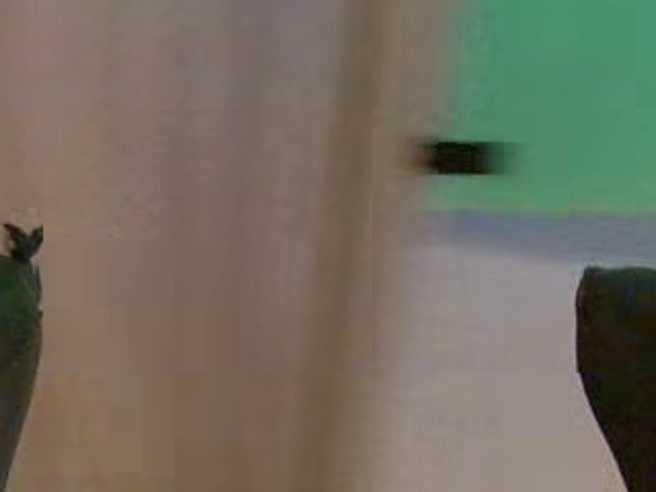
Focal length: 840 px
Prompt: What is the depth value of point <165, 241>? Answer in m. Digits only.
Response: 0.635

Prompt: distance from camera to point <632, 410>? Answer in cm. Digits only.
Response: 9.4

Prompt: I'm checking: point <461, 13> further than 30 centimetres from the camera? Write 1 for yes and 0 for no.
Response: 1

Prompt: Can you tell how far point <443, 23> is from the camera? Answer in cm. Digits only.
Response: 37.7

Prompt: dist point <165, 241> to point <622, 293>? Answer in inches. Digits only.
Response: 22.1

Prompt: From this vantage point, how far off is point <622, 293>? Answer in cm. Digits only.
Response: 9.7

